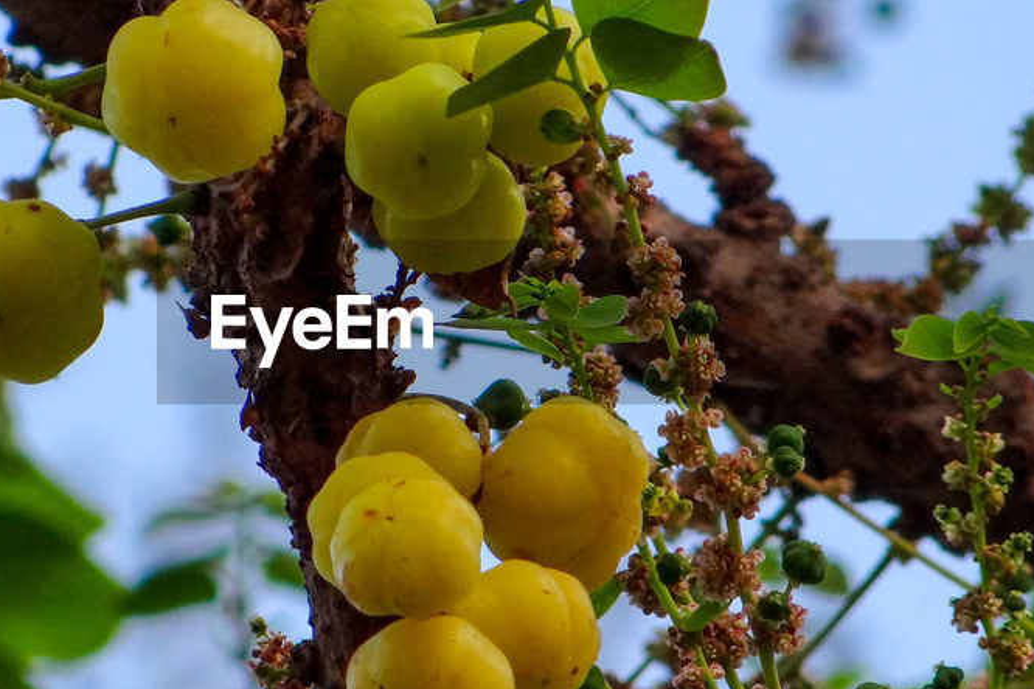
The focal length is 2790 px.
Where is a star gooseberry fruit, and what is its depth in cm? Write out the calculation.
Location: (565, 489)
Endpoints: (553, 567), (582, 399)
Span in the image = √((582 − 553)² + (567 − 399)²) = 170 px
Physical span ≈ 1.7 cm
Depth = focal length × physical span / span in the image = 2790 × 1.7 / 170 = 27.9 cm
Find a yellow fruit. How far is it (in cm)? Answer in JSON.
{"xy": [5, 290], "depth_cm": 28.0}
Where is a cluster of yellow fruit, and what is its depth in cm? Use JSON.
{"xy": [440, 571], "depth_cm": 25.8}
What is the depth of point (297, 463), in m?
0.295
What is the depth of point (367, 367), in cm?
29.6
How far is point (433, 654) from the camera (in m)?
0.259
